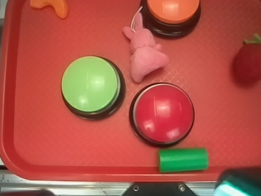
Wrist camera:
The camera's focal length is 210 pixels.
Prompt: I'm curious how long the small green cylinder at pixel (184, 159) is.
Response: About 64 millimetres.

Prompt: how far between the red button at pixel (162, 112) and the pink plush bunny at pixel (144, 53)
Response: About 74 millimetres.

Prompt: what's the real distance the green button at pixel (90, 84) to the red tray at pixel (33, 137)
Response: About 112 millimetres.

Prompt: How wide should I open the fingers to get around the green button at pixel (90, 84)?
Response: About 72 millimetres.

